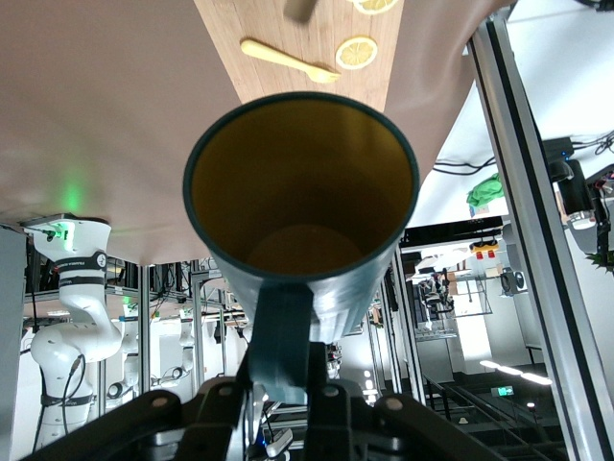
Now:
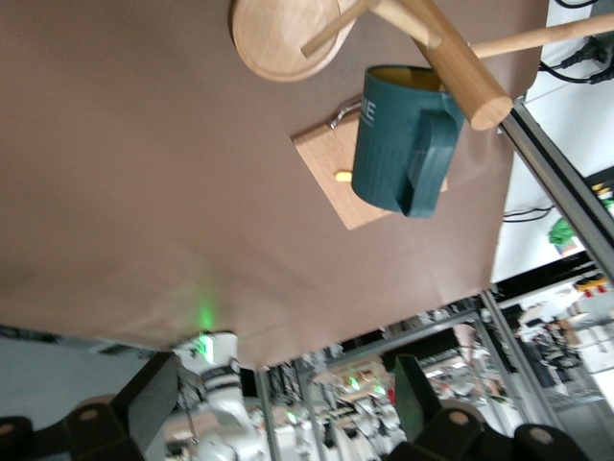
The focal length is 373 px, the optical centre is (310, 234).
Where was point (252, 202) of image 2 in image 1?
[115, 49]
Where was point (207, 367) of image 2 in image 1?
[64, 255]
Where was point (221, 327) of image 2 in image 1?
[90, 213]
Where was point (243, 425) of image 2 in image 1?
[98, 325]
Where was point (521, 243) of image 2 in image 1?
[441, 195]
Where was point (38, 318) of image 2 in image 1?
out of view
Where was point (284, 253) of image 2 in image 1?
[169, 139]
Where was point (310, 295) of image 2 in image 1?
hidden
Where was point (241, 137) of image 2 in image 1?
out of view
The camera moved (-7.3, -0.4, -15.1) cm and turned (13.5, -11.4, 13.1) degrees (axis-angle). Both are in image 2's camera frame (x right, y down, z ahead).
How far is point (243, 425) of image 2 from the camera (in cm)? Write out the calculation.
In image 1: (98, 325)
Lens distortion: small
With the camera's turn undone = (98, 325) rotated by (-13.5, 11.4, -13.1) degrees = (207, 453)
Shift in x = 207 - 243 = -36 px
Pixels from centre = 207 - 310 = -103 px
Depth = (focal length · move right - pixels from centre · move ahead) / shift = (373 · (-7.3) - (-103) · (-15.1)) / (-36) = (-2722.9 - 1555.3) / (-36) = -4278.2 / (-36) = 118.8 cm
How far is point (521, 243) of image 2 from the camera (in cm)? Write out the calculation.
In image 1: (441, 195)
Lens distortion: small
With the camera's turn undone = (441, 195) rotated by (-13.5, 11.4, -13.1) degrees = (527, 243)
Shift in x = 527 - 521 = 6 px, too small to triangulate
Depth by eye ≈ 130.0 cm
